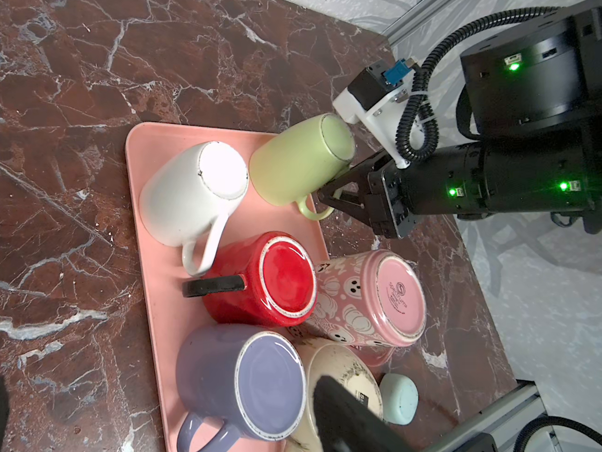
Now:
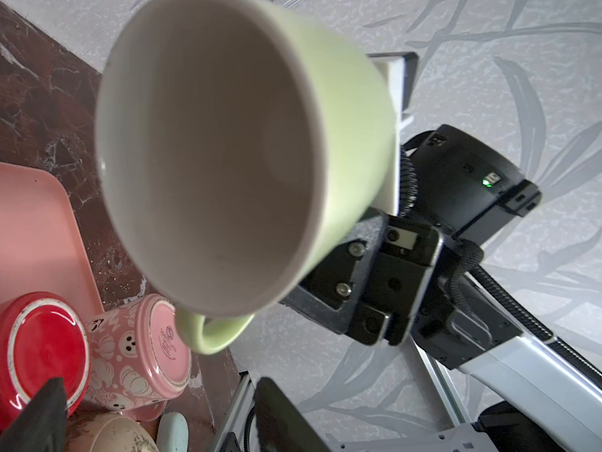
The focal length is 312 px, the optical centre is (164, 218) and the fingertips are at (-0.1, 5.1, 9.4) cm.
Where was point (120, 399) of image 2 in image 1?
[341, 331]
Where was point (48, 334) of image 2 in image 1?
[285, 262]
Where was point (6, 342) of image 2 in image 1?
[258, 260]
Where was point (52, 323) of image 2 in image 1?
[288, 255]
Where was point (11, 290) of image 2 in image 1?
[261, 228]
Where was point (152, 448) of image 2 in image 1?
[370, 379]
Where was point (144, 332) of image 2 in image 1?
[370, 280]
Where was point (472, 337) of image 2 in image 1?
out of view
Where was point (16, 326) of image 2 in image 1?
[264, 251]
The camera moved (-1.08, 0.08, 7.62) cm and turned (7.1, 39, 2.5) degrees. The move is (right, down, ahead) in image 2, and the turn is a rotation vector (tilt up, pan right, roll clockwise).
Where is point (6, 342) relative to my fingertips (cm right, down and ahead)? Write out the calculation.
Same point in image 1: (258, 260)
Lens distortion: small, but non-square pixels can throw off triangulation
Depth by eye: about 18.7 cm
Right of the camera: about -9.5 cm
Down from the camera: about 7.0 cm
Offset = (right, down, depth) - fingertips = (-9.5, 7.0, 18.7) - (-0.1, 5.1, 9.4) = (-9.4, 1.9, 9.3) cm
Between the fingers? no
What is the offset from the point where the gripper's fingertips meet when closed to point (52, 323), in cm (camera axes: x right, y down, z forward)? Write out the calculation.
Same point in image 1: (288, 255)
Lens distortion: small, but non-square pixels can throw off triangulation
Depth by eye: about 22.2 cm
Right of the camera: about -8.0 cm
Down from the camera: about 7.0 cm
Offset = (right, down, depth) - fingertips = (-8.0, 7.0, 22.2) - (-0.1, 5.1, 9.4) = (-7.9, 1.9, 12.8) cm
Between the fingers? no
